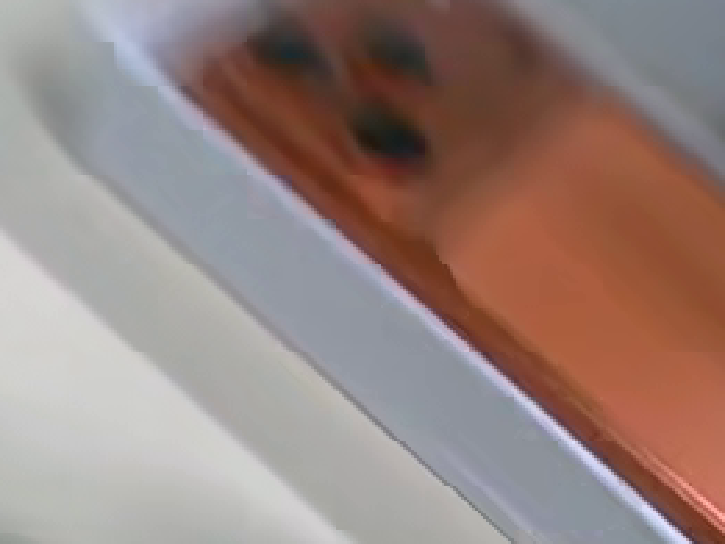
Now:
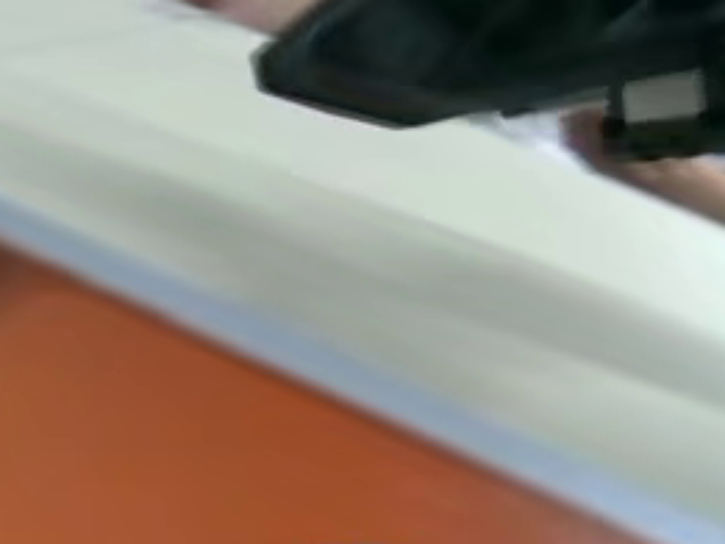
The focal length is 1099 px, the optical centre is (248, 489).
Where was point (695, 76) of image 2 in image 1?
out of view
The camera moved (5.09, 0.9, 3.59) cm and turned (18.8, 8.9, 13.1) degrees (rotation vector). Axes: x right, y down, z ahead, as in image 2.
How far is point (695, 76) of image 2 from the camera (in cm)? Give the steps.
In image 1: out of view, so can't triangulate
Depth ≈ 18.4 cm
